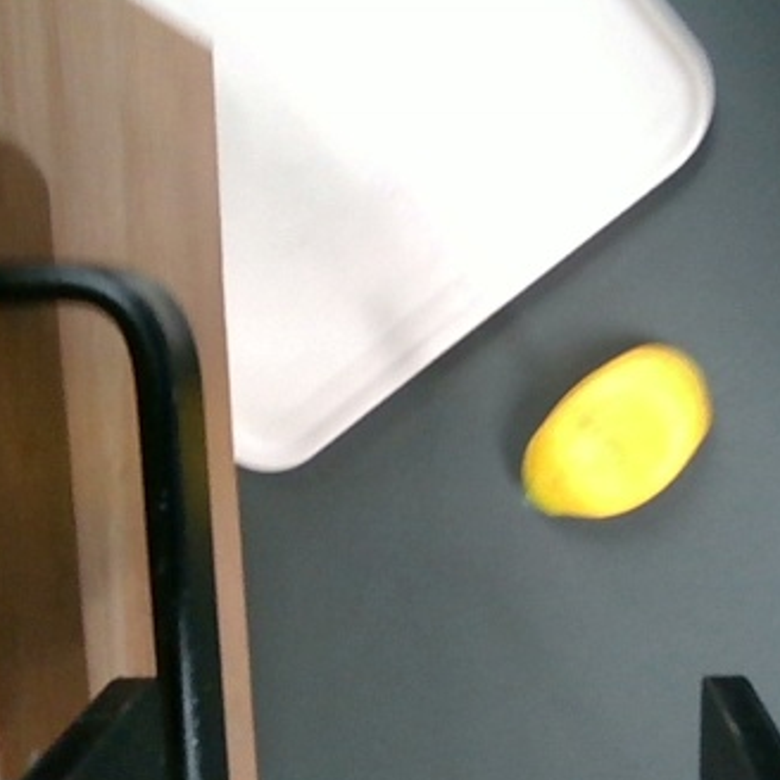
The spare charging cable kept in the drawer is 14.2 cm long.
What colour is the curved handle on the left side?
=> The curved handle is black.
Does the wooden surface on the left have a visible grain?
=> Yes, it does.
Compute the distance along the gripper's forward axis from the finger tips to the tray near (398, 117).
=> The tray near (398, 117) lies ahead of the gripper tips, along the gripper axis, by 10.5 inches.
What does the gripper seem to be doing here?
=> It seems to be getting ready to pick up the yellow, lemon-like fruit.
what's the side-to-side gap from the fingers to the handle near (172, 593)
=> To be in line with the handle near (172, 593), the fingertips should slide 1.7 inches left.
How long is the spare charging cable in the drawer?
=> 14.2 cm
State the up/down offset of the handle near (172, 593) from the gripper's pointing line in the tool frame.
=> Seen from the wrist camera, the handle near (172, 593) sits off the gripper axis vertically, at 0.7 inches up.
